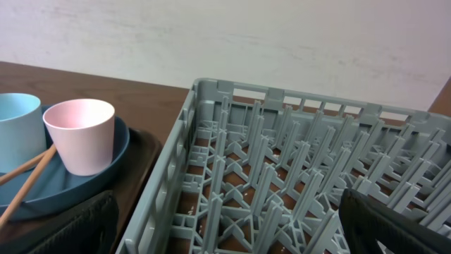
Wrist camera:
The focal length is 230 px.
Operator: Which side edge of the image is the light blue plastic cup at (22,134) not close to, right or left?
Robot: Right.
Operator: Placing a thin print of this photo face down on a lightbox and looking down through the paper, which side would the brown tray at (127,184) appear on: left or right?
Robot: Right.
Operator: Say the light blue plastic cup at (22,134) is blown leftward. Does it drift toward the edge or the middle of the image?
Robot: The edge.
